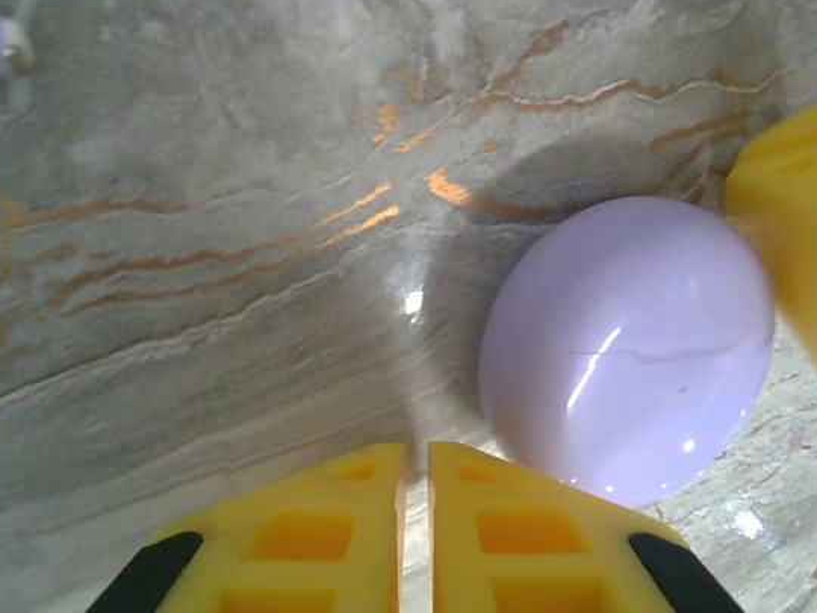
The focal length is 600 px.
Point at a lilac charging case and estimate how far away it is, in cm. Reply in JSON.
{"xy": [627, 348], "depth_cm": 7.8}
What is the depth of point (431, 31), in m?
0.078
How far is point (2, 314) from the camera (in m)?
0.067
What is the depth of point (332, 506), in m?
0.068
